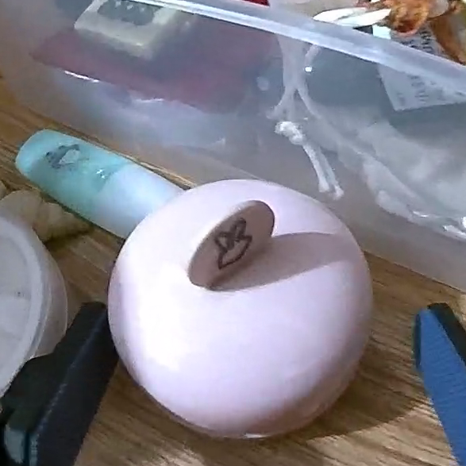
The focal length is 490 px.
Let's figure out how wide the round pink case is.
0.058 m.

